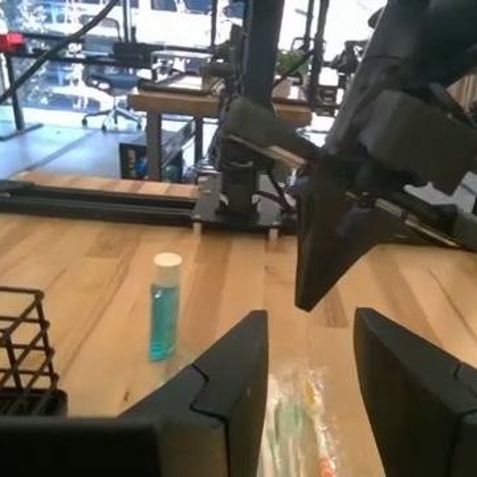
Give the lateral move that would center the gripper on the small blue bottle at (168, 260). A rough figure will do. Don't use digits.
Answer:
ninety-six millimetres to the left
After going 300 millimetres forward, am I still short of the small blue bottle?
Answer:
no
